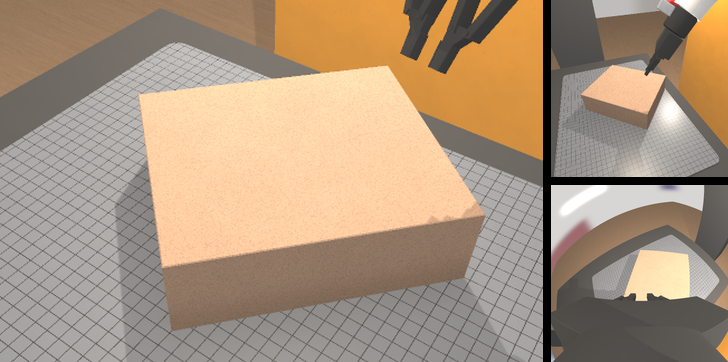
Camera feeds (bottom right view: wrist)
lens-to-box at (x=659, y=275) distance: 0.261 meters.
closer to viewer the surface at (x=698, y=233) vs the surface at (x=696, y=256): The surface at (x=696, y=256).
which nearer the surface at (x=703, y=286) vs the surface at (x=597, y=246): The surface at (x=703, y=286).
distance camera to the surface at (x=567, y=299): 0.409 meters.
the surface at (x=698, y=258) depth estimate: 0.338 meters.
depth to the surface at (x=621, y=270): 0.407 meters.
